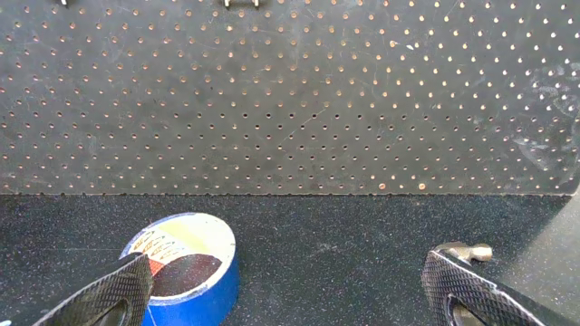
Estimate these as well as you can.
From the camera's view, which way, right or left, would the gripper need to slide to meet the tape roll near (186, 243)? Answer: left
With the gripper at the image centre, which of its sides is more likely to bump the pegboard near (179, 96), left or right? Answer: left
